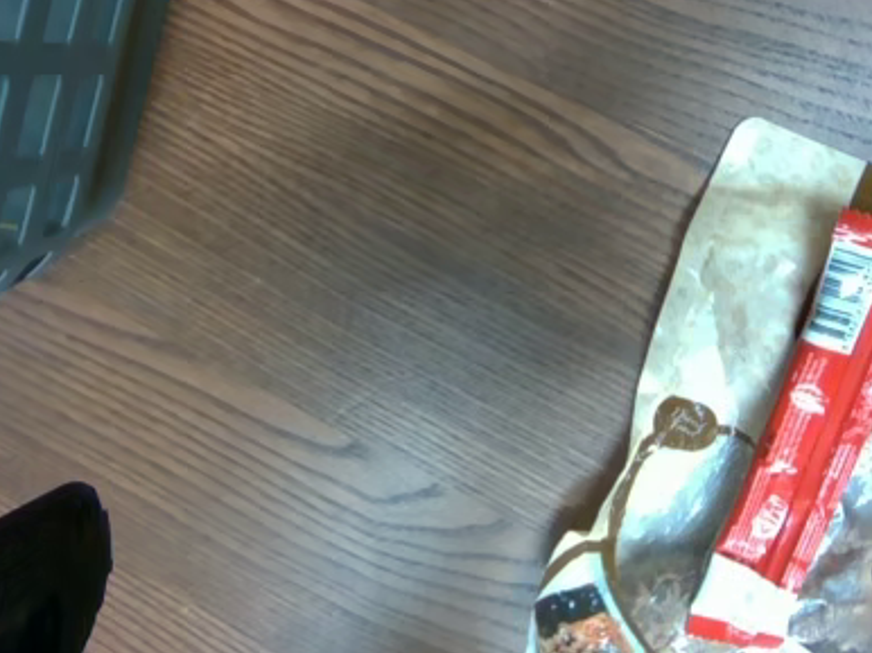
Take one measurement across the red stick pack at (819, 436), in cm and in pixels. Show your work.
Actual size ~ 2.8 cm
Opposite edges: (772, 416), (859, 453)
Apparent size = sqrt((859 - 772)**2 + (453 - 416)**2) = 95 px
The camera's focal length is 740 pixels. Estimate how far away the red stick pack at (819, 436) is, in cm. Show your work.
Depth = focal length * actual size / apparent size = 740 * 2.8 / 95 = 21.8 cm
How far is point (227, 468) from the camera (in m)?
0.326
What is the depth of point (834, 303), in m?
0.222
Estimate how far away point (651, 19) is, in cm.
25.0
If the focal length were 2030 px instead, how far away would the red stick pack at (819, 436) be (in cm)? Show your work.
Depth = focal length * actual size / apparent size = 2030 * 2.8 / 95 = 59.8 cm
